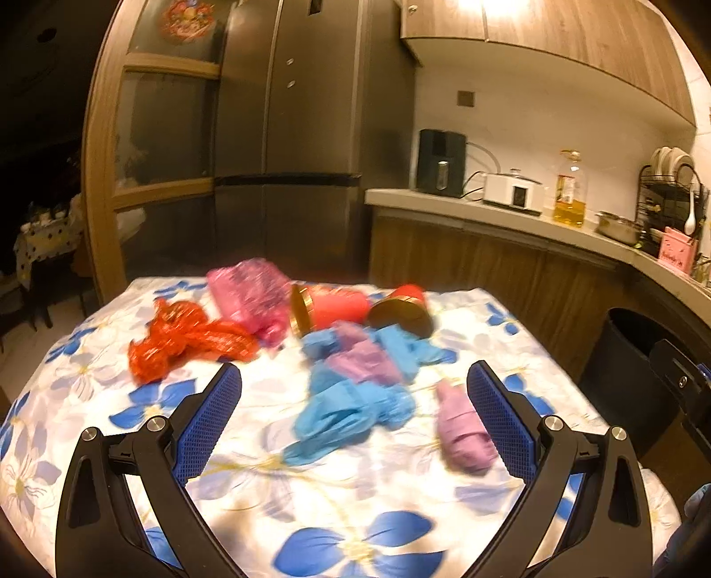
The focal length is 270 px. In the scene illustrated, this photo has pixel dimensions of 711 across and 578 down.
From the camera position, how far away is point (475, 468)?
16.5 centimetres

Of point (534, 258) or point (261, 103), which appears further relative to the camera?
point (261, 103)

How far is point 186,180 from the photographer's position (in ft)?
3.27

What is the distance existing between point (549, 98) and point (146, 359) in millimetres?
1702

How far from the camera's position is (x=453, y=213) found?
80.3 cm

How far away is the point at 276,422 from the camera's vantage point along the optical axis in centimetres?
20.7

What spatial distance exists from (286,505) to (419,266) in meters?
0.87

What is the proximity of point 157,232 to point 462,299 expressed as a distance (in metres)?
1.21

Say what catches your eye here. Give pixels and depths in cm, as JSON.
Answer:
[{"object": "blue wad", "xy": [351, 409], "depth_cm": 18.9}, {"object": "worktop", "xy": [400, 511], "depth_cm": 13.9}, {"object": "purple wad", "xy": [465, 438], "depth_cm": 16.8}]

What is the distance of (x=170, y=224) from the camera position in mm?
1033

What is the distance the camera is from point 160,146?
0.85 meters

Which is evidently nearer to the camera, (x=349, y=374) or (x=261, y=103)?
(x=349, y=374)

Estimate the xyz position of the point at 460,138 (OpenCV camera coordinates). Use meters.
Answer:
(0.471, -0.671, 1.008)

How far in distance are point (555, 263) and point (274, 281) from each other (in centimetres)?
84.0

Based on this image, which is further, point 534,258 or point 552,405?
point 534,258

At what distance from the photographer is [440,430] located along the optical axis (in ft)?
0.64

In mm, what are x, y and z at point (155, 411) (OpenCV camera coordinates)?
(-178, 108, 183)

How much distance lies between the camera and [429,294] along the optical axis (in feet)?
1.71
